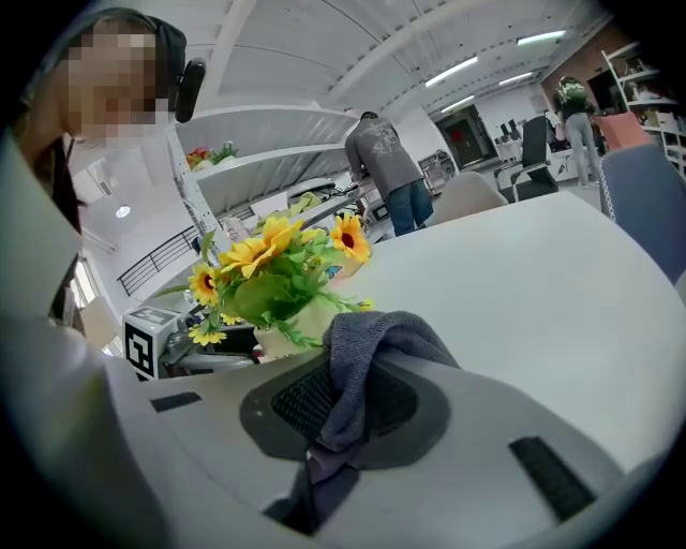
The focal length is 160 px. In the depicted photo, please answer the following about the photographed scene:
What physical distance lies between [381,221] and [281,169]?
1.178m

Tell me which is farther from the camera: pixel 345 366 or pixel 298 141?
pixel 298 141

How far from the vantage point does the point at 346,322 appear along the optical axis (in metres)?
0.097

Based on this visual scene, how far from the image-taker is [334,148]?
113.6 cm

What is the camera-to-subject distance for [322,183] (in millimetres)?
1129

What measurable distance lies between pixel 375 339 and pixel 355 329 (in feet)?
0.044

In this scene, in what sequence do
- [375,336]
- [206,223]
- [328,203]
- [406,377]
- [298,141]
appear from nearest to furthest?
[406,377]
[375,336]
[206,223]
[328,203]
[298,141]

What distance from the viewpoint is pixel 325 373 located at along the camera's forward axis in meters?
0.080

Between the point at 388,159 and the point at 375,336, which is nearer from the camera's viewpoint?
the point at 375,336

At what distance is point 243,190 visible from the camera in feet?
3.208

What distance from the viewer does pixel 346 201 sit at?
44.18 inches

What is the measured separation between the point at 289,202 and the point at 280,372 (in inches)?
47.58

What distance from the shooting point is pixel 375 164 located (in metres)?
1.034

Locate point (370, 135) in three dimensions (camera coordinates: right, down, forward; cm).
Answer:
(15.9, -97.4, 97.1)

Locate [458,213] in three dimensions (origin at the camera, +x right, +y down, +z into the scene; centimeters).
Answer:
(64.4, -32.8, 81.6)

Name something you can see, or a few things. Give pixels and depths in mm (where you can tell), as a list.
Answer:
- pot (295,327)
- dark blue-grey cloth (370,355): 81 mm

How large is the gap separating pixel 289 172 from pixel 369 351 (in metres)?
1.484

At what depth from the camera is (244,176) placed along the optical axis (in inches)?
31.79
